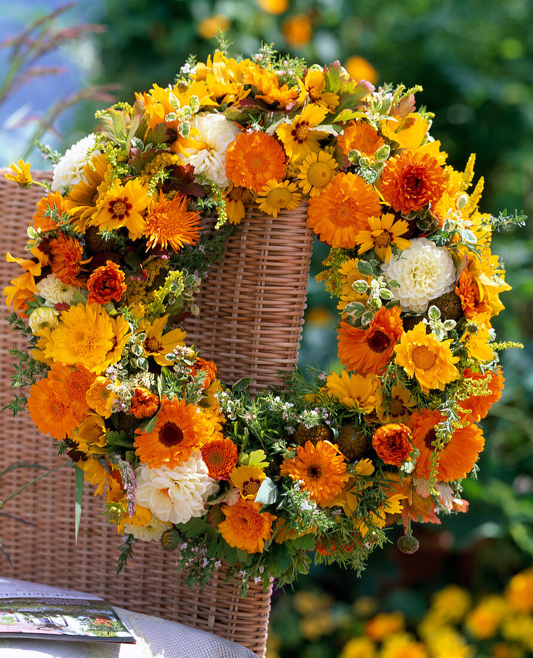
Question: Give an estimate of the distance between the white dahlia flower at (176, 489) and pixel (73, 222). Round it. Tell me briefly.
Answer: roughly 0.23 m

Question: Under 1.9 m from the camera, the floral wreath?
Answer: yes

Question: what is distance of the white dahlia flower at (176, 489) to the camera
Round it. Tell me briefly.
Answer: Approximately 0.73 m.

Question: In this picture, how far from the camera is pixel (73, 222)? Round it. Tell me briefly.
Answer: 0.77 m or so.

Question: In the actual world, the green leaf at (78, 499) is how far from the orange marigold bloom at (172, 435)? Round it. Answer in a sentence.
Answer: I get 0.10 m.

